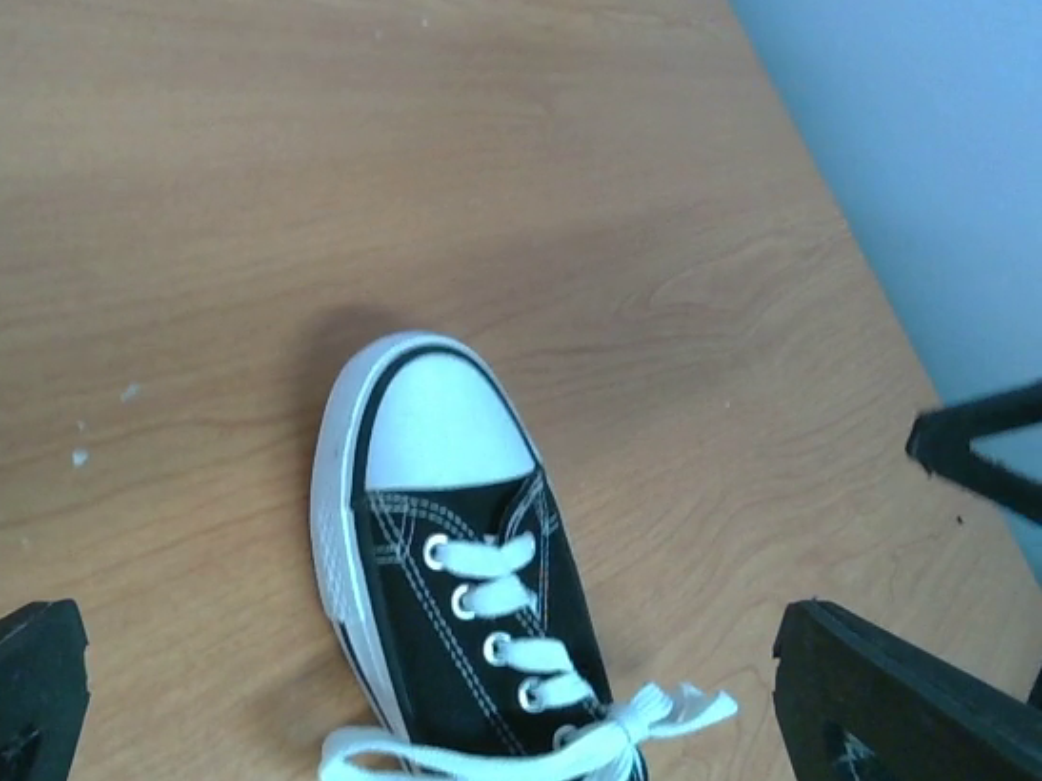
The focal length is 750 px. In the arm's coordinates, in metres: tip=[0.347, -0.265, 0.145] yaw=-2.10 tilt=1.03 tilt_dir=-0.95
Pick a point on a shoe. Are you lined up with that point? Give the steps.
Shoe: pixel (452, 591)
Spot straight below the gripper: (145, 699)
Offset right in the image ~ 0.072 m
Offset up in the image ~ 0.029 m
Image right, in the arm's axes = (cos(yaw), sin(yaw)) = (cos(-2.10), sin(-2.10)) = (-0.505, -0.863)
Image up, in the arm's axes = (-sin(yaw), cos(yaw)) = (0.863, -0.505)
Move = offset right * image right + offset up * image up = 0.072 * (-0.505, -0.863) + 0.029 * (0.863, -0.505) = (-0.011, -0.077) m
Goal = tip + move = (0.347, -0.265) + (-0.011, -0.077) = (0.336, -0.342) m
Length of the move = sqrt((-0.011)**2 + (-0.077)**2) = 0.078 m
Lined up (within 0.02 m)? 0.078 >= 0.02, so no
